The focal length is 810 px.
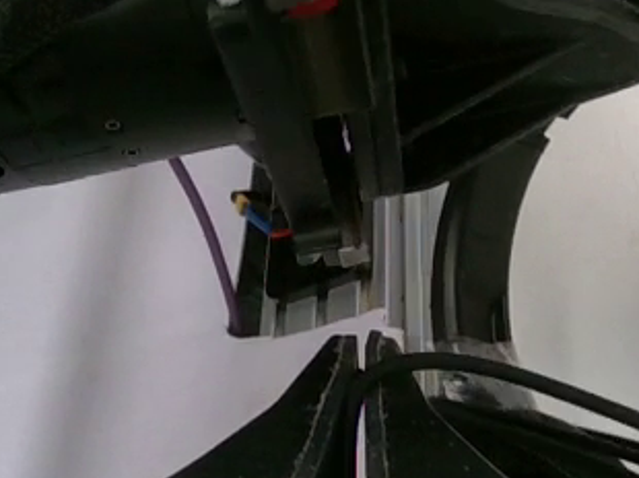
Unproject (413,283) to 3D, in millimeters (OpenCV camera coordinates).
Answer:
(52, 25, 443)

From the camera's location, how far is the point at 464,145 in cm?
19.8

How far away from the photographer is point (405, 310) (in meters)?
0.435

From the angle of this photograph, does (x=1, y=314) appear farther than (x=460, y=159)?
Yes

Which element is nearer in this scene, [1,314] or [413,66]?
[413,66]

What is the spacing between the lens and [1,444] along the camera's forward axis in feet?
1.952

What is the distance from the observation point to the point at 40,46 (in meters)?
0.143

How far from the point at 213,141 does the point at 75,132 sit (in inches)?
1.02

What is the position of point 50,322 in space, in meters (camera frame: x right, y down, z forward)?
(-0.204, 0.064, 0.636)

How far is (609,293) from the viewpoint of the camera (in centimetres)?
35.2

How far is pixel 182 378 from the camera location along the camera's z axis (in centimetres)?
50.7

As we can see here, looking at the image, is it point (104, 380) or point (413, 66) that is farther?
point (104, 380)

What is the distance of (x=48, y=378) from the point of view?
0.599 m

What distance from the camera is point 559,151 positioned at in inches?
16.09

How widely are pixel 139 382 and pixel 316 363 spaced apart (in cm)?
42.7

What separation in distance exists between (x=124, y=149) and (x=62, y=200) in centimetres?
59.0

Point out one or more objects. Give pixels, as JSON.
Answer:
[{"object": "thin dark cable", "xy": [600, 402]}]

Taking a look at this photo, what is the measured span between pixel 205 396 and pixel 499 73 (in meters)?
0.351
